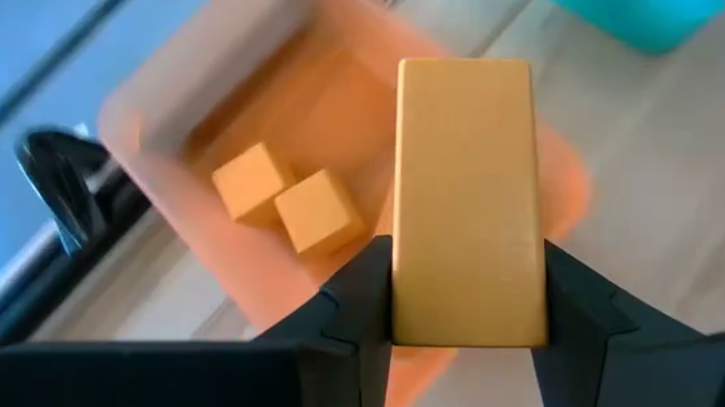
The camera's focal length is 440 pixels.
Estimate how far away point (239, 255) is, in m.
0.221
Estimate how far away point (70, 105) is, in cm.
116.8
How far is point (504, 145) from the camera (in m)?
0.087
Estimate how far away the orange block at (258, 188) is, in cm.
22.6
